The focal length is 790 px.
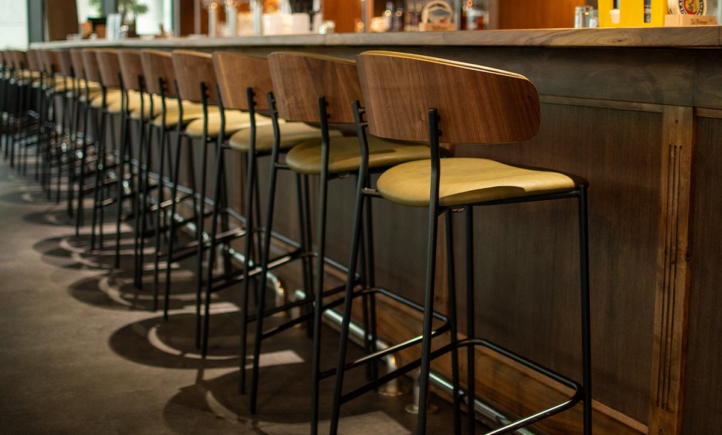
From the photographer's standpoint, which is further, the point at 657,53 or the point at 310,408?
the point at 310,408

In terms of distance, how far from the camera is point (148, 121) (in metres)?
3.43

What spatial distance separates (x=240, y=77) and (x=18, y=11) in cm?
869

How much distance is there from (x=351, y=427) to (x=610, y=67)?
44.4 inches

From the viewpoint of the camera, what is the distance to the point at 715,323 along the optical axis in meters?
1.53

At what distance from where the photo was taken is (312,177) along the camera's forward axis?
3072 mm

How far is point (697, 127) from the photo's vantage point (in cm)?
152

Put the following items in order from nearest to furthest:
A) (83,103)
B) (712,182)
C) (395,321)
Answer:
(712,182) < (395,321) < (83,103)

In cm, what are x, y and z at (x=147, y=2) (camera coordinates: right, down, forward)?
(-256, -258, 947)

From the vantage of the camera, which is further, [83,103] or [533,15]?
[83,103]

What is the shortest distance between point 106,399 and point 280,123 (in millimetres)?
1060

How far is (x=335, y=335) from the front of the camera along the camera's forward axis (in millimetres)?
2820

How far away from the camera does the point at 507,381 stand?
210cm

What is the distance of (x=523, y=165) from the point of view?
1744mm

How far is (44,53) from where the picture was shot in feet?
17.1

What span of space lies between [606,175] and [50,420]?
1573 mm

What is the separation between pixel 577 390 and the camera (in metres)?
1.63

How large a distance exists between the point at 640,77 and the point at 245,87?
111 cm

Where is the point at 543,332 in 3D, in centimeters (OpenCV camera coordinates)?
(46, 29, 199)

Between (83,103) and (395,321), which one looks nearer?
(395,321)

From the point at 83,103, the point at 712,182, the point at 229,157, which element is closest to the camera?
the point at 712,182

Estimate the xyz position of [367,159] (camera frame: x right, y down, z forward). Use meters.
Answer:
(0.01, -0.12, 1.68)

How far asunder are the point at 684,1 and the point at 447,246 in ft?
2.51
